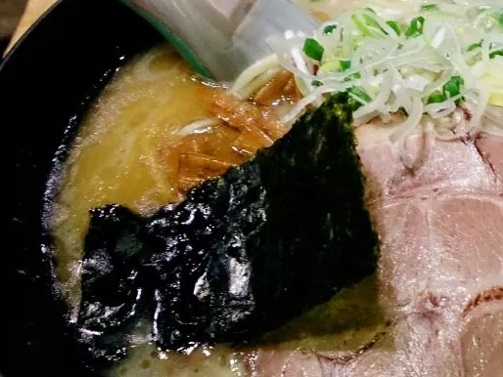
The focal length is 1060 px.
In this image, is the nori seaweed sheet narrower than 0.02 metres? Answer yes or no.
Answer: No
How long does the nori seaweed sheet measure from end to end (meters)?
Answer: 0.087 metres
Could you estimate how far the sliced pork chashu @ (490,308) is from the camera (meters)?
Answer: 0.275 metres
